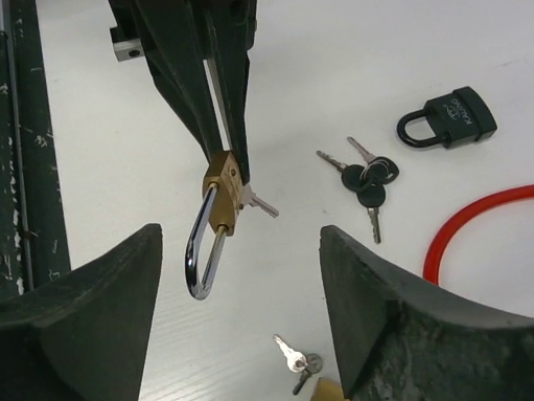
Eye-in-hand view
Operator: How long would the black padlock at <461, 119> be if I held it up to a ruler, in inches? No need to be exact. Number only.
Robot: 3
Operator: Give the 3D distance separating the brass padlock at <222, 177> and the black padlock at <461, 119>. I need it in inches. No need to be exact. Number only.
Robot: 13
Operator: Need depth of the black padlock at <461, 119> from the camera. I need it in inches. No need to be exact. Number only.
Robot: 16
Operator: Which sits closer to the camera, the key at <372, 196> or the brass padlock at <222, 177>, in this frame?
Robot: brass padlock
